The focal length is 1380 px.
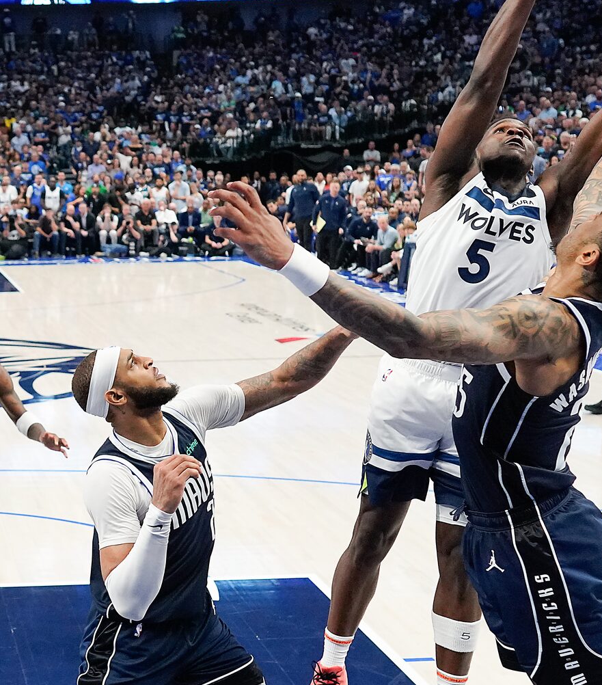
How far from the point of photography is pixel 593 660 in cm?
360

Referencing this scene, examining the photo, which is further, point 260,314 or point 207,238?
point 207,238

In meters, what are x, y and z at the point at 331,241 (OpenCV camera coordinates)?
(0.51, -1.67, 23.06)

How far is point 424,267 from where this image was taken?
182 inches

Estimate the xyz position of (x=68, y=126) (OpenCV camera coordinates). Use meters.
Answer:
(-5.47, -5.07, 33.03)

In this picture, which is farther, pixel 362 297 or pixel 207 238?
pixel 207 238

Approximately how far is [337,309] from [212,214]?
399 mm

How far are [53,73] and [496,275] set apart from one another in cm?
3357

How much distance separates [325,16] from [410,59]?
4.21m

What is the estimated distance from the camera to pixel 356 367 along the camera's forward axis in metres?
14.6

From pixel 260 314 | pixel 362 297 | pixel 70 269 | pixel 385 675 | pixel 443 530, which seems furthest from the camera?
pixel 70 269

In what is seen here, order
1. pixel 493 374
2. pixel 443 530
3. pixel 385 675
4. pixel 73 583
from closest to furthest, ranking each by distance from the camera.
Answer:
pixel 493 374, pixel 443 530, pixel 385 675, pixel 73 583

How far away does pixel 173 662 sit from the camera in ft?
12.8

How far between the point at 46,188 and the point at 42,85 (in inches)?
417

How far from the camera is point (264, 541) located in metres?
8.17

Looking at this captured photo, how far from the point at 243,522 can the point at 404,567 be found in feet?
4.34

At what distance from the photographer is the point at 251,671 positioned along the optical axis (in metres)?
4.05

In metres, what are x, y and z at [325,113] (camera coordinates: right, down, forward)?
(0.59, -5.46, 33.27)

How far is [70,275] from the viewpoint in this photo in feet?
73.6

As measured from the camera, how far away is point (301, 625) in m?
6.64

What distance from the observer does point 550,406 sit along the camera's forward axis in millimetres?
3614

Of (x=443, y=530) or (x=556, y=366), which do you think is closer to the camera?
(x=556, y=366)

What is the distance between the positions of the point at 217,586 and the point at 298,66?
98.8ft
